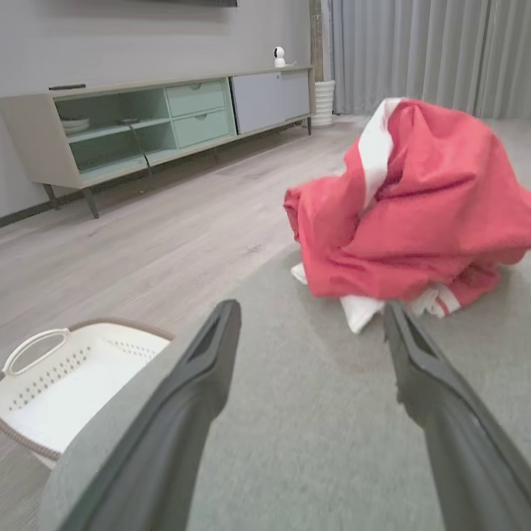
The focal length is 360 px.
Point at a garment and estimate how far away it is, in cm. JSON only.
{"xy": [410, 226], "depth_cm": 21.5}
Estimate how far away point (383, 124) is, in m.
0.25
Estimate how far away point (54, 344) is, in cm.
64.3
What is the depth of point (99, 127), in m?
1.59
